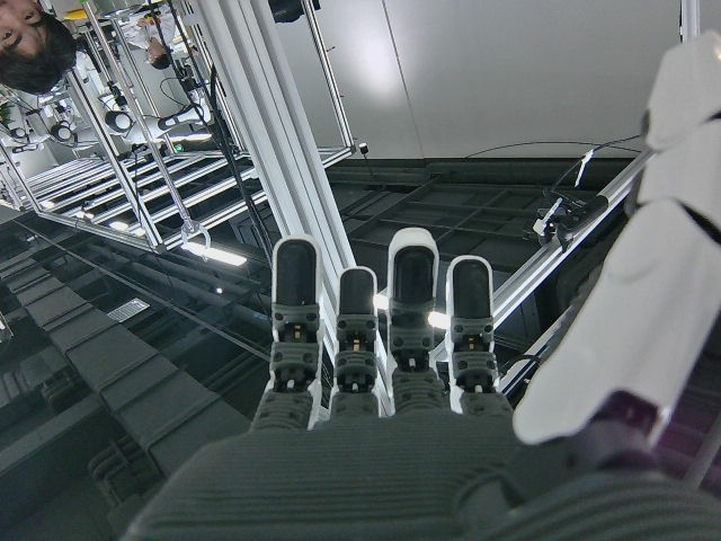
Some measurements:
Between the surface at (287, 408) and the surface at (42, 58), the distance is 139.1 centimeters.
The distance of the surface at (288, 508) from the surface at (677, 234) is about 8.6 centimeters.
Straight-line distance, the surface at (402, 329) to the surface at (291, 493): 11.2 centimeters.
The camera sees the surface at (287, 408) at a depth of 16.5 centimeters.
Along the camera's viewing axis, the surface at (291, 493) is 9.6 centimeters out.
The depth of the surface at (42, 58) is 121.7 centimeters.
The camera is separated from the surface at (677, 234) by 9.4 centimeters.
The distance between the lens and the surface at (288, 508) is 9.5 centimeters.
